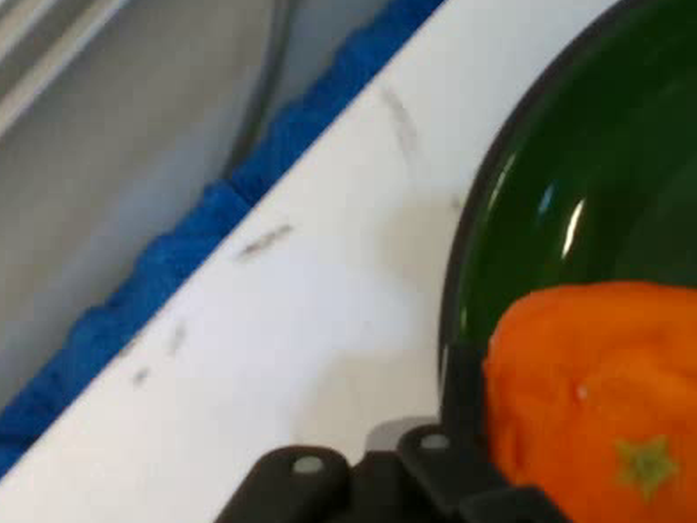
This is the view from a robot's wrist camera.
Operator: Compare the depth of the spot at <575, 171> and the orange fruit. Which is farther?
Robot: the spot at <575, 171>
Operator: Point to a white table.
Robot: <291, 334>
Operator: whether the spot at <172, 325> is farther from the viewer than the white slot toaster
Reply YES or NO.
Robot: no white slot toaster visible
